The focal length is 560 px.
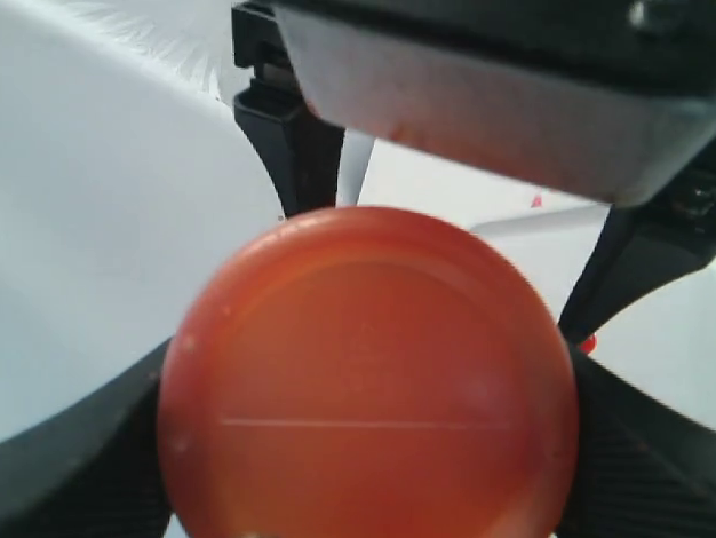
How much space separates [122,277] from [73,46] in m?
0.217

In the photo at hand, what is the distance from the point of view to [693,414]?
321 mm

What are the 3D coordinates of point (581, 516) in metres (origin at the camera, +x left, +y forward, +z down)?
(-0.035, 0.092, 0.039)

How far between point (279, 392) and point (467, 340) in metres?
0.030

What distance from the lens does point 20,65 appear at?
488 millimetres

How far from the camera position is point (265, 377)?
0.087 m

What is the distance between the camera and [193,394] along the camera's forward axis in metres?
0.088

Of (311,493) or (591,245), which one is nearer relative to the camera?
(311,493)

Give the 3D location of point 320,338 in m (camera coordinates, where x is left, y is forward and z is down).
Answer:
(0.006, 0.087, 0.011)

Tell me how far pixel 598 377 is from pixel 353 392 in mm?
41

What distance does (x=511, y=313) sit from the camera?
0.285ft

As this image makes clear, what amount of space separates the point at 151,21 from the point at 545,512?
59.6 centimetres

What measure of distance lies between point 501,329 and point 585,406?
0.064 feet

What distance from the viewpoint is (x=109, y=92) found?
527mm

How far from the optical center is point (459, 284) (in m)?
0.086

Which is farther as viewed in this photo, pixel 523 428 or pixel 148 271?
pixel 148 271

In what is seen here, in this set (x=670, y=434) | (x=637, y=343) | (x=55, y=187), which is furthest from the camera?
(x=55, y=187)

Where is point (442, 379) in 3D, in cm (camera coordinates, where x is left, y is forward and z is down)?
(-1.3, 8.7, 1.7)

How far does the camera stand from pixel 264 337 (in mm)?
87

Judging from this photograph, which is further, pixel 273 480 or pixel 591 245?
pixel 591 245

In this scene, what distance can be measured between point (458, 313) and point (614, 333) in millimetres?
329

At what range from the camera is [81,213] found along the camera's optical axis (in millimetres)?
524

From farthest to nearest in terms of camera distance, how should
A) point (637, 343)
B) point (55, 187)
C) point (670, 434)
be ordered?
point (55, 187)
point (637, 343)
point (670, 434)
